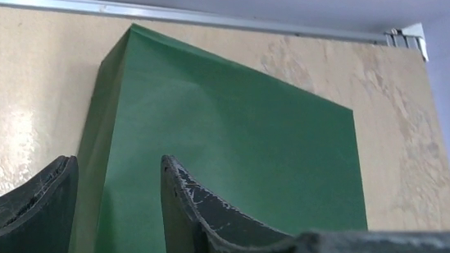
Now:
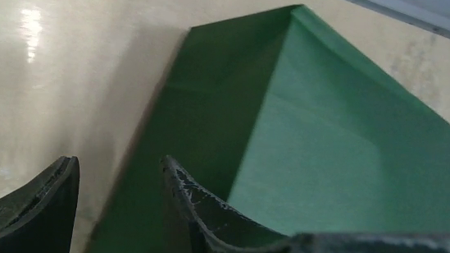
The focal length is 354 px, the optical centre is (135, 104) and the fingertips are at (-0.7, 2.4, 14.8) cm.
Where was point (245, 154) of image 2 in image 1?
[115, 117]
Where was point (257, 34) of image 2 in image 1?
[121, 46]
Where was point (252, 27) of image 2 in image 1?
[119, 45]
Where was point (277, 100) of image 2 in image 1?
[130, 71]
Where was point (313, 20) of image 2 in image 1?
[146, 31]
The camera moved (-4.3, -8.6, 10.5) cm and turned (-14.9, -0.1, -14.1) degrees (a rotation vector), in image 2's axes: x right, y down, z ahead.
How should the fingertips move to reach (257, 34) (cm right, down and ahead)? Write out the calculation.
In image 1: (121, 46)
Lens distortion: small
With the camera's turn undone = (121, 46) rotated by (14.9, 0.1, 14.1) degrees = (148, -56)
Disparity in x = 148 - 257 = -109 px
Pixels from centre = 148 - 135 = 13 px
Depth = (focal length * move right - pixels from centre * move ahead) / disparity = (354 * (-4.3) - 13 * 10.5) / (-109) = (-1522.2 - 136.5) / (-109) = -1658.7 / (-109) = 15.2 cm
Right of the camera = (x - centre x) * depth / focal length = (257 - 135) * 15.2 / 354 = 5.2 cm
Down from the camera = (y - centre y) * depth / focal length = (34 - 104) * 15.2 / 354 = -3.0 cm
From the fingertips = (right, down, depth) - fingertips = (5.2, -3.0, 15.2) - (-0.7, 2.4, 14.8) = (5.9, -5.4, 0.4) cm
Would the fingertips close on that exact spot? no
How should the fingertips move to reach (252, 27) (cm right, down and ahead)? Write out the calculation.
In image 1: (119, 45)
Lens distortion: small
With the camera's turn undone = (119, 45) rotated by (14.9, 0.1, 14.1) degrees = (146, -58)
Disparity in x = 146 - 252 = -106 px
Pixels from centre = 146 - 135 = 11 px
Depth = (focal length * move right - pixels from centre * move ahead) / disparity = (354 * (-4.3) - 11 * 10.5) / (-106) = (-1522.2 - 115.5) / (-106) = -1637.7 / (-106) = 15.5 cm
Right of the camera = (x - centre x) * depth / focal length = (252 - 135) * 15.5 / 354 = 5.1 cm
Down from the camera = (y - centre y) * depth / focal length = (27 - 104) * 15.5 / 354 = -3.4 cm
From the fingertips = (right, down, depth) - fingertips = (5.1, -3.4, 15.5) - (-0.7, 2.4, 14.8) = (5.8, -5.8, 0.7) cm
Would the fingertips close on that exact spot? no
